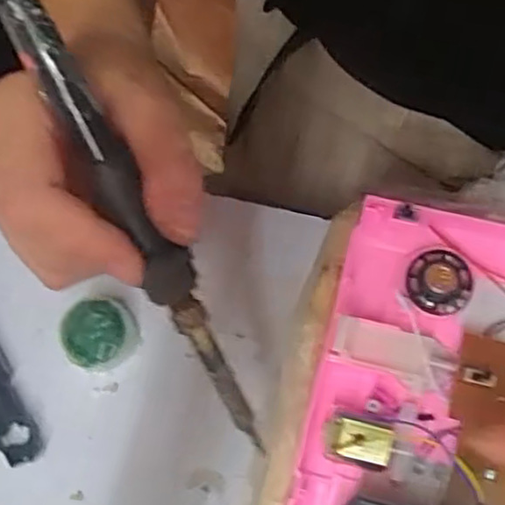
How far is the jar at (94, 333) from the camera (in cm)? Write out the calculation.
Edges: (59, 334), (140, 334)
Real span ≈ 3.8 cm
Span in the image = 140 - 59 = 81 px
Focal length ≈ 710 px
Distance from the camera = focal length × real span / span in the image = 710 × 3.8 / 81 = 33.3 cm
